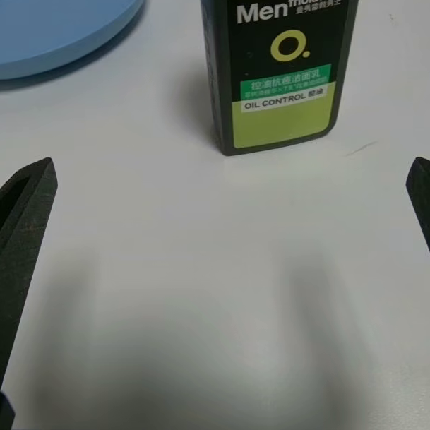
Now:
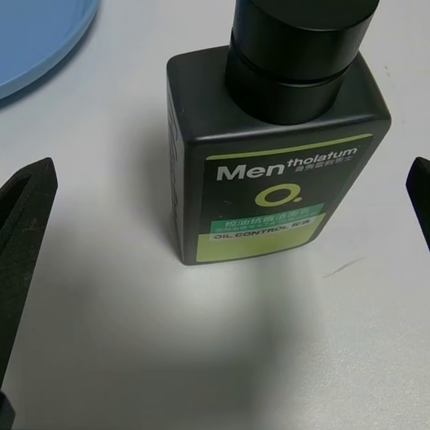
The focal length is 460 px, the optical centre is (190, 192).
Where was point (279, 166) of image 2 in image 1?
[283, 6]
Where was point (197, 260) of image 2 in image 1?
[235, 145]
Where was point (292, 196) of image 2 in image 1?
[301, 49]
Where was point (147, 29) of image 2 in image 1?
[187, 12]
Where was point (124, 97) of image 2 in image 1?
[171, 55]
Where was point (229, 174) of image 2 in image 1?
[246, 14]
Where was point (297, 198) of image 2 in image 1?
[305, 51]
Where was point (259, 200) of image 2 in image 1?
[274, 52]
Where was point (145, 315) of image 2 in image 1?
[194, 191]
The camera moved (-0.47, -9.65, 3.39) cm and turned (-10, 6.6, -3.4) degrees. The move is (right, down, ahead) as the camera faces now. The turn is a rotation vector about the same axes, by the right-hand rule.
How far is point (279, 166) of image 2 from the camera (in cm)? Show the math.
Match in image 1: (283, 6)
Lens distortion: small
Without the rotation = (283, 6) rotated by (10, -6.6, 3.4) degrees = (249, -86)
Parallax in y = -86 - 166 = -252 px
Pixels from centre = -86 - 192 = -278 px
Depth = (focal length * move down - pixels from centre * move ahead) / parallax = (460 * (-9.65) - (-278) * 3.39) / (-252) = (-4439 - (-942.42)) / (-252) = -3496.58 / (-252) = 13.9 cm
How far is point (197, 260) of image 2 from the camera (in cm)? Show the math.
Match in image 1: (235, 145)
Lens distortion: small
Without the rotation = (235, 145) rotated by (10, -6.6, 3.4) degrees = (188, 63)
Parallax in y = 63 - 260 = -197 px
Pixels from centre = 63 - 192 = -129 px
Depth = (focal length * move down - pixels from centre * move ahead) / parallax = (460 * (-9.65) - (-129) * 3.39) / (-197) = (-4439 - (-437.31)) / (-197) = -4001.69 / (-197) = 20.3 cm
